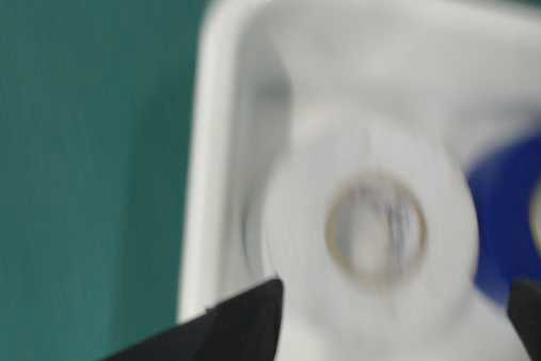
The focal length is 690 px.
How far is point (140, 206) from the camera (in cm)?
21.9
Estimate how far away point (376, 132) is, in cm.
23.5
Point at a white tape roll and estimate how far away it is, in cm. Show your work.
Location: (369, 232)
Edge pixels: (272, 176), (470, 287)
Span in the image = √((470 - 272)² + (287 - 176)²) = 227 px
True span ≈ 7.8 cm
Depth = focal length · true span / span in the image = 690 · 7.8 / 227 = 23.7 cm
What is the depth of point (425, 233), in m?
0.235
